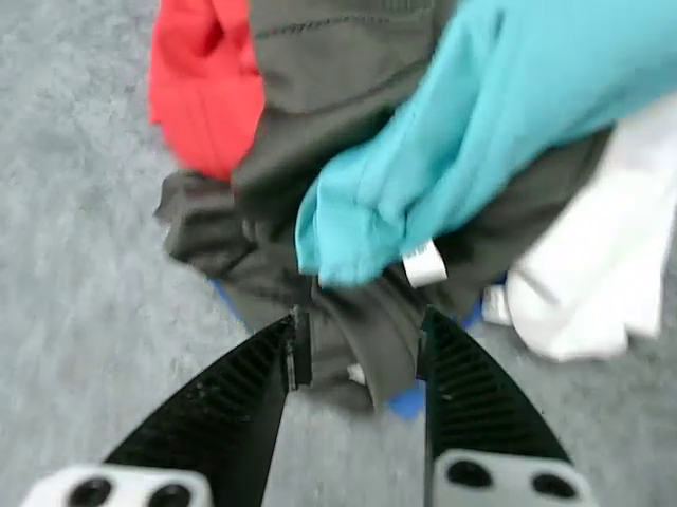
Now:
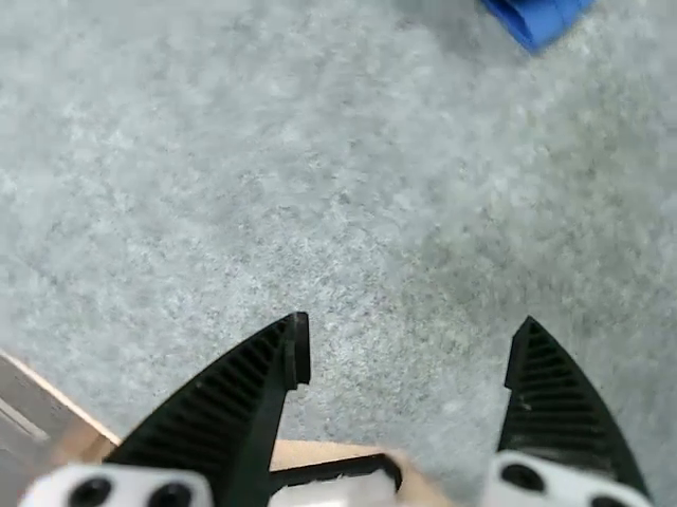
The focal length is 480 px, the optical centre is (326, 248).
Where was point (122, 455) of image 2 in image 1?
on the gripper
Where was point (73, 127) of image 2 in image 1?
out of view
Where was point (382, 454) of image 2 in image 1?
out of view
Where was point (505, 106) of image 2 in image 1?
hidden
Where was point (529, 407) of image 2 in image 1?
on the gripper
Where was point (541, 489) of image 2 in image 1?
on the gripper
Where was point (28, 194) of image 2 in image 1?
out of view
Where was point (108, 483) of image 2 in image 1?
on the gripper
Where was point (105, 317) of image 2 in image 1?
out of view
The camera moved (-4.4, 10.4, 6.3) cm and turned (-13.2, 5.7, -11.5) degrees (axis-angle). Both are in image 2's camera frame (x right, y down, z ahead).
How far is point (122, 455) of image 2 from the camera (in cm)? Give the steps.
Same point in image 1: it moves with the camera, so can't triangulate
Depth by eye ≈ 8.2 cm
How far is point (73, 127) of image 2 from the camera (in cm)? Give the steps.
Same point in image 1: out of view, so can't triangulate
Depth by eye ≈ 18.2 cm
